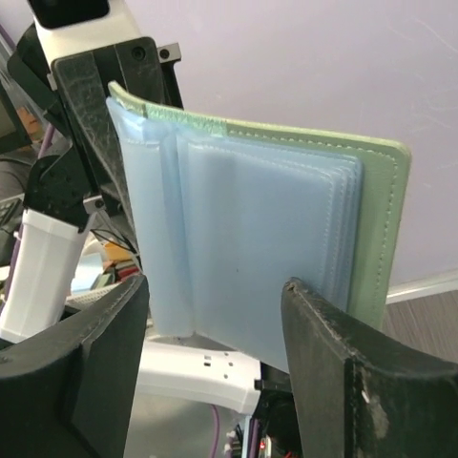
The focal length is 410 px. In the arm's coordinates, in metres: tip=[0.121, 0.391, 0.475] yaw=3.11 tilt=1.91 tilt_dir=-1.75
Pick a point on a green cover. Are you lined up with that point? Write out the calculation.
Green cover: at (384, 155)
Spot straight below the gripper: below the image
Error right in the image ≈ 0.065 m
Error up in the image ≈ -0.011 m (measured parallel to the ground, though from here the point appears above the landing spot)
Image right, in the arm's axes = (cos(yaw), sin(yaw)) = (cos(3.11), sin(3.11)) = (-1.000, 0.032)
Image up, in the arm's axes = (-sin(yaw), cos(yaw)) = (-0.032, -1.000)
Move = error right * image right + error up * image up = 0.065 * (-1.000, 0.032) + (-0.011) * (-0.032, -1.000) = (-0.065, 0.013) m
New position = tip + move = (0.121, 0.391) + (-0.065, 0.013) = (0.056, 0.404) m
Distance to move = sqrt((-0.065)^2 + 0.013^2) = 0.066 m
Lined up (within 0.02 m)? 0.066 >= 0.02, so no
